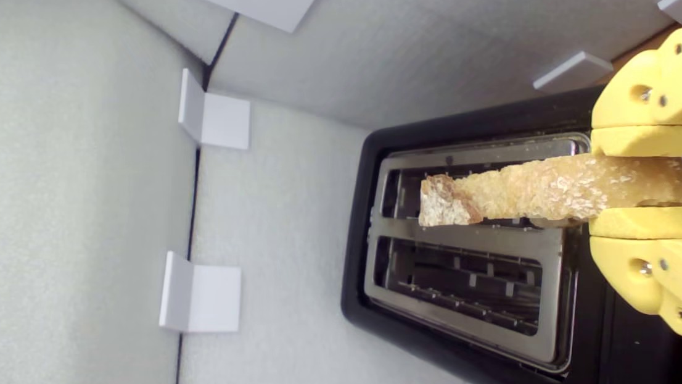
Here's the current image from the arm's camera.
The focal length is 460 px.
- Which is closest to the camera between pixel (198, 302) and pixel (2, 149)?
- Pixel (2, 149) is closer to the camera.
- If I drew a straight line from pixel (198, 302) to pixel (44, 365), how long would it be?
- About 7 inches.
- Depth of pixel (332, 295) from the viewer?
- It's roughly 23 inches from the lens.
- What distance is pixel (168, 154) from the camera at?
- Looks like 20 inches.
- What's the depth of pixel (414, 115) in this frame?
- Close to 27 inches.
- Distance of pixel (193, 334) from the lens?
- I'd say 19 inches.
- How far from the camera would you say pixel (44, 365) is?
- I'd say 13 inches.
